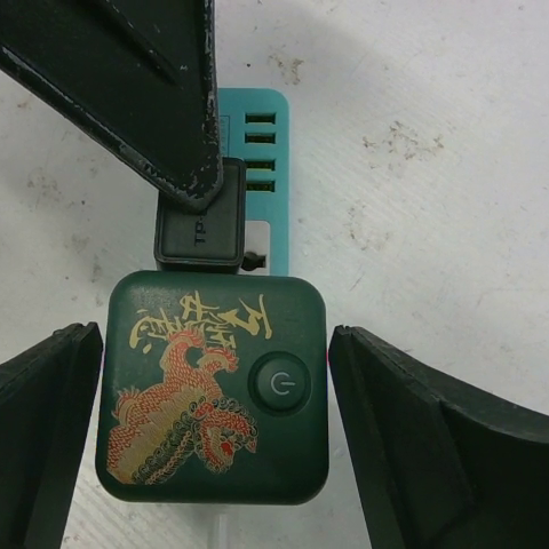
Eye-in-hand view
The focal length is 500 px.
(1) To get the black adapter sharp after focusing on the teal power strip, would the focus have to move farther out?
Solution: no
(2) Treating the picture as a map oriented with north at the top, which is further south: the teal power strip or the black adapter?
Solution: the black adapter
